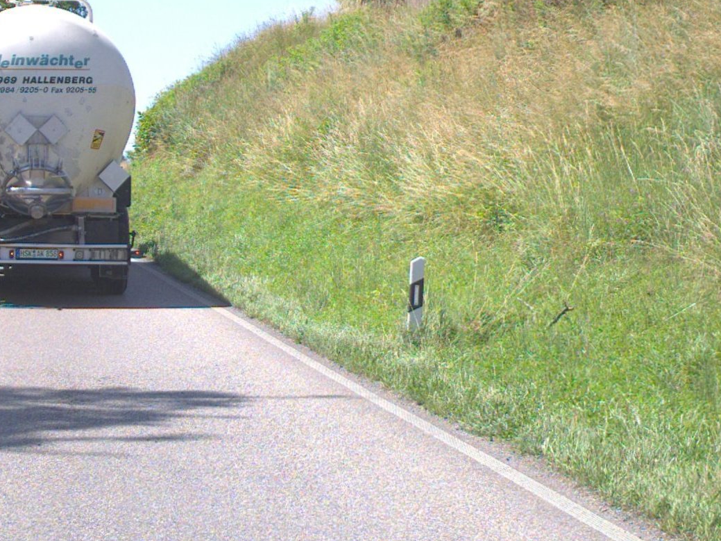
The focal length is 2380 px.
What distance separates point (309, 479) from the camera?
12784 millimetres

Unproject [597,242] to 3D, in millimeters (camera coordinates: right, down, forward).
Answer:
(2400, -285, 24144)

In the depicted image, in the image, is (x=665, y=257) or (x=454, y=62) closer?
(x=665, y=257)

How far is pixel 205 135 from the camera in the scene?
5452cm

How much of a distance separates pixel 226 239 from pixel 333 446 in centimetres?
2560

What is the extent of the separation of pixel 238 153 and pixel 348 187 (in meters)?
13.8

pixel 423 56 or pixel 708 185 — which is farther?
pixel 423 56

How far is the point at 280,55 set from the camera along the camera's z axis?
56075 mm

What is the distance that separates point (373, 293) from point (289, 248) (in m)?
8.05

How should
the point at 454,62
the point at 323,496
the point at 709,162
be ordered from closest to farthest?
the point at 323,496, the point at 709,162, the point at 454,62

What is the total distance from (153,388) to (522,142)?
37.2ft

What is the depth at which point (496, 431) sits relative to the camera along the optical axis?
15082 mm

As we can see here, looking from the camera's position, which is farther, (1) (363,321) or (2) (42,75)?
(2) (42,75)

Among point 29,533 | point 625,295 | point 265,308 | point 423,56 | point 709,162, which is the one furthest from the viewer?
point 423,56

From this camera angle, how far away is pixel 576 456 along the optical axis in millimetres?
13400

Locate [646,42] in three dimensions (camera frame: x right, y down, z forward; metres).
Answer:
(3.65, -2.90, 30.49)

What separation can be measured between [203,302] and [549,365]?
11.5 meters

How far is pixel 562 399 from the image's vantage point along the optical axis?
1471 centimetres

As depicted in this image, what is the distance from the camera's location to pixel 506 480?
12.7m

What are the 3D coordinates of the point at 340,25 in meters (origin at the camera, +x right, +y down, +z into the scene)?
(-0.48, -5.80, 56.57)

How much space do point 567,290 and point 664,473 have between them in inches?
430

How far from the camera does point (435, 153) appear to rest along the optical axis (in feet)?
110

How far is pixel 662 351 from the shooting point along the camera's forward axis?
18.1m
